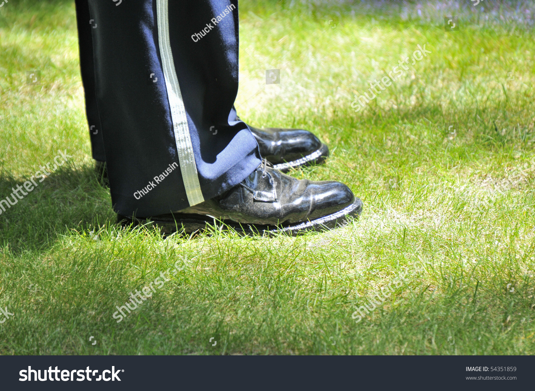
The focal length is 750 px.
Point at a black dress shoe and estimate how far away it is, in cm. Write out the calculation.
Position in the image: (265, 207)
Edge pixels: (120, 219), (357, 198)
Apparent size = √((357 − 120)² + (219 − 198)²) = 238 px
True size ≈ 30.0 cm
Depth = focal length × true size ÷ apparent size = 750 × 30.0 ÷ 238 = 94.5 cm
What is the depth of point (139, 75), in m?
0.827
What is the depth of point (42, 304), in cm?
81.3
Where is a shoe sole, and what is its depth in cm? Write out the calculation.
Position in the image: (243, 228)
Edge pixels: (121, 224), (361, 211)
Apparent size = √((361 − 121)² + (224 − 211)²) = 240 px
True size ≈ 30.3 cm
Depth = focal length × true size ÷ apparent size = 750 × 30.3 ÷ 240 = 94.7 cm
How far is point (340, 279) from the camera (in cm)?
84.7
